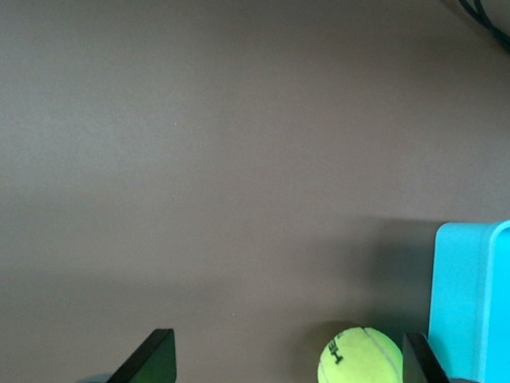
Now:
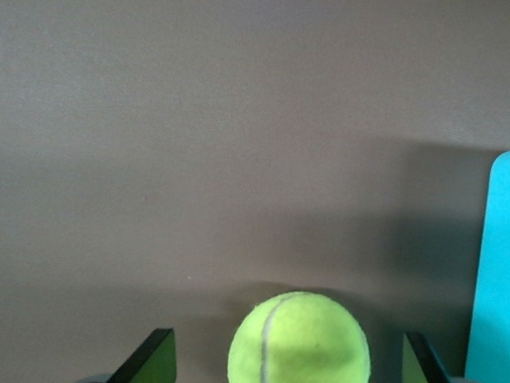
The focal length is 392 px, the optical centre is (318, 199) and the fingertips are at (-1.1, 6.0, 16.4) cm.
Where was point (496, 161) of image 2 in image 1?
[438, 231]
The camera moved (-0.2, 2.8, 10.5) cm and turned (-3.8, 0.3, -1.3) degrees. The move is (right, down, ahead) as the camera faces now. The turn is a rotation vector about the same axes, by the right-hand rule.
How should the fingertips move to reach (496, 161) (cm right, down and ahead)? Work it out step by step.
Same point in image 1: (438, 231)
Lens distortion: small
With the camera's turn undone = (438, 231) rotated by (3.8, -0.3, 1.3) degrees = (435, 208)
Disparity in x = 435 - 496 = -61 px
Pixels from centre = 435 - 318 = 117 px
Depth = (focal length * move right - pixels from centre * move ahead) / disparity = (392 * (-0.2) - 117 * 10.5) / (-61) = (-78.4 - 1228.5) / (-61) = -1306.9 / (-61) = 21.4 cm
Right of the camera = (x - centre x) * depth / focal length = (496 - 318) * 21.4 / 392 = 9.7 cm
Down from the camera = (y - centre y) * depth / focal length = (161 - 199) * 21.4 / 392 = -2.1 cm
Offset = (right, down, depth) - fingertips = (9.7, -2.1, 21.4) - (-1.1, 6.0, 16.4) = (10.8, -8.1, 5.0) cm
Is that point where the fingertips would close? no
